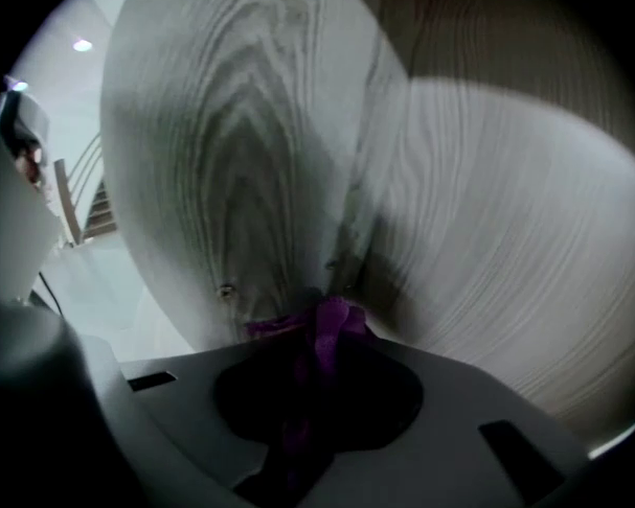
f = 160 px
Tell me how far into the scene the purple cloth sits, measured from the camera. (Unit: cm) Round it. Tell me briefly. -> The z-distance from the camera to the purple cloth is 10 centimetres.
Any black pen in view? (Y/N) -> N
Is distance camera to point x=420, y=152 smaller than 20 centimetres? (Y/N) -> Y
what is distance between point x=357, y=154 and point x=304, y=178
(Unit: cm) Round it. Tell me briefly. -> A straight line from point x=357, y=154 to point x=304, y=178 would be 3 centimetres long.
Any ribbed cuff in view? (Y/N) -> N
